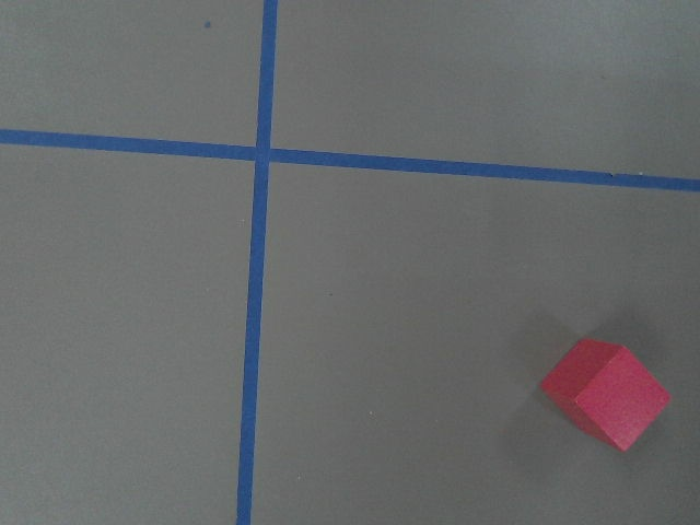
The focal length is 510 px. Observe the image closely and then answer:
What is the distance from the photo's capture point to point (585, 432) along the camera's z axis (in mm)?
381

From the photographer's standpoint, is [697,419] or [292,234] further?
[697,419]

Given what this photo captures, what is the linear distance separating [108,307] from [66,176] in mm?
95

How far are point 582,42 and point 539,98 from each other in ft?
0.192

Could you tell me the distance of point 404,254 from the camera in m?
0.373

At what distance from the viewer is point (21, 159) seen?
1.140 feet

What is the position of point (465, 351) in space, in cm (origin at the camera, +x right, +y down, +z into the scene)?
(8.5, 6.4, 37.6)

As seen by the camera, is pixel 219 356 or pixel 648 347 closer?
pixel 219 356

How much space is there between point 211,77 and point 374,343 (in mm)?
225

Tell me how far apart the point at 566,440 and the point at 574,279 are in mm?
121

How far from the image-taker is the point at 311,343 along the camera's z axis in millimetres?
364

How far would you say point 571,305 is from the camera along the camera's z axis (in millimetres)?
385

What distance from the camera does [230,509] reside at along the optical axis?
1.161ft

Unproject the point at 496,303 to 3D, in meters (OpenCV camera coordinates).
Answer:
(0.109, 0.029, 0.379)

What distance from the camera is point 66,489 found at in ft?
1.125

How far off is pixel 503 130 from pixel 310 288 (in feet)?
0.618

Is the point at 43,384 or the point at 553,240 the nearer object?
the point at 43,384

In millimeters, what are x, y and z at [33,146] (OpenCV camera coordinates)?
(-218, -82, 349)

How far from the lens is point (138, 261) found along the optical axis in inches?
13.91

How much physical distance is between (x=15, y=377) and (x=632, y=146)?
480mm

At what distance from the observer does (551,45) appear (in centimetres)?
39.1
